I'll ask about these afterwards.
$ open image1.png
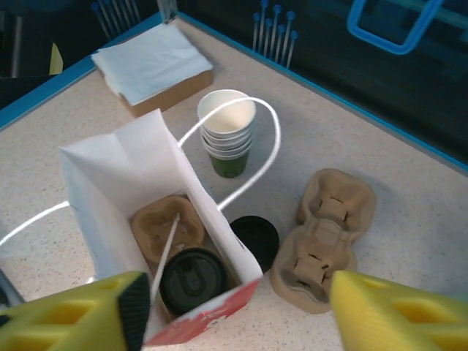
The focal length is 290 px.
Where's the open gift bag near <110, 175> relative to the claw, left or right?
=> left
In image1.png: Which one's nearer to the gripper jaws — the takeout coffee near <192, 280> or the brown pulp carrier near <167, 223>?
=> the takeout coffee
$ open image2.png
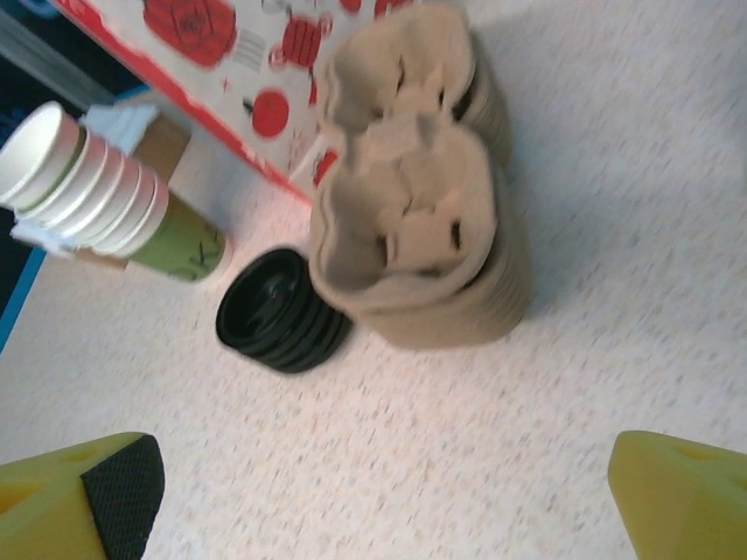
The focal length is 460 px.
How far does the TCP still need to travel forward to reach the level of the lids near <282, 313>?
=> around 20.4 cm
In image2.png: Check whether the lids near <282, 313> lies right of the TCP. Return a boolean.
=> false
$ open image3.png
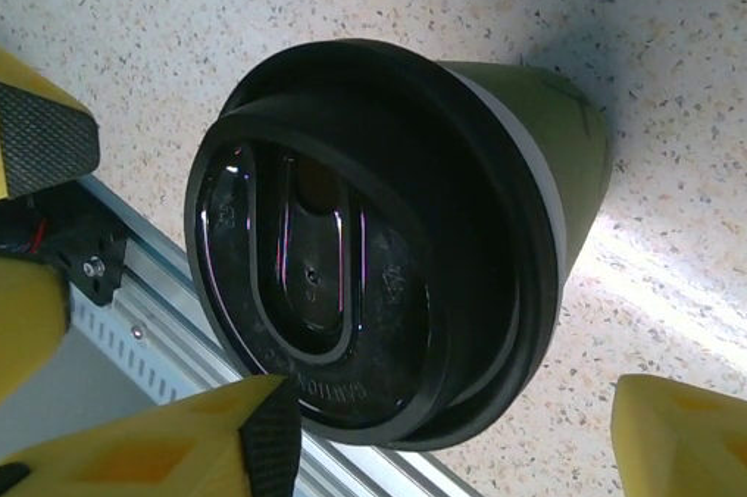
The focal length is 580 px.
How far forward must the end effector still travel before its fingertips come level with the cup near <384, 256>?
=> around 1.8 cm
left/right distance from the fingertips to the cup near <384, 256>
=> 1.2 cm to the left
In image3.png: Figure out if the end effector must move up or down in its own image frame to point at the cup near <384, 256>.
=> up
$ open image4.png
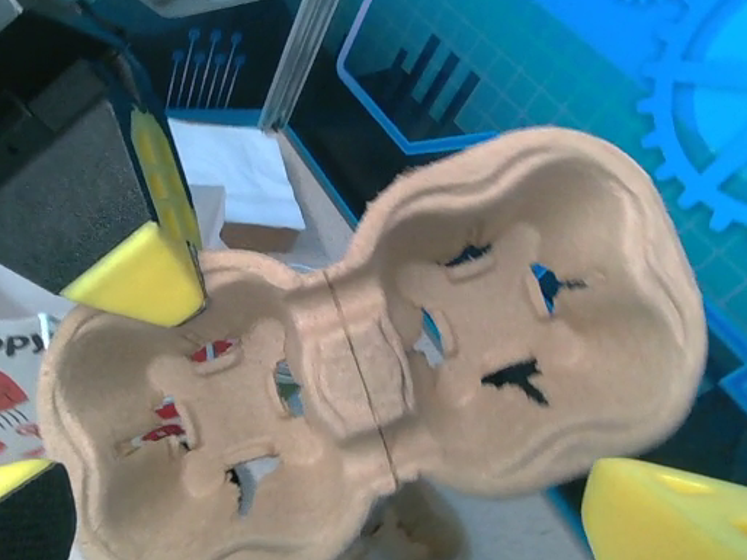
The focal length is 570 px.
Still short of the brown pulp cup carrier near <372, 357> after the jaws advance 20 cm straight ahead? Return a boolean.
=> false
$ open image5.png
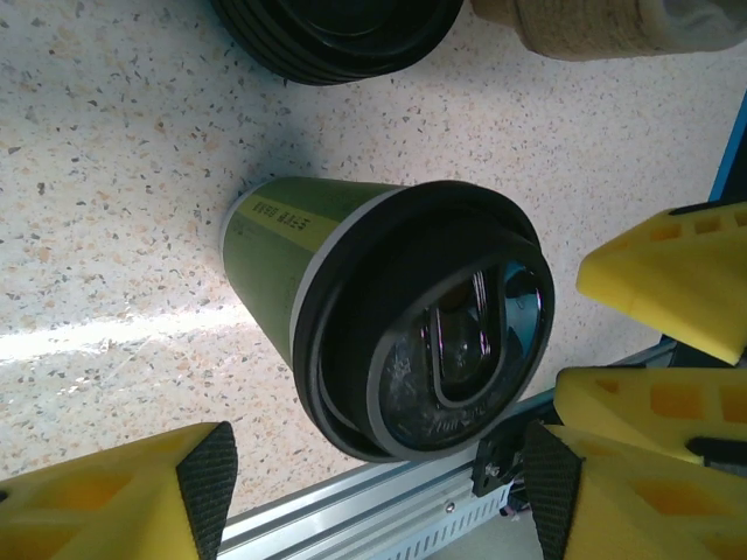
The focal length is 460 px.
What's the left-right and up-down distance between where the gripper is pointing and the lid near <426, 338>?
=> 1.2 cm to the right, 0.6 cm up
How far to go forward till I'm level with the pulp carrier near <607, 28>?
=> around 14.5 cm
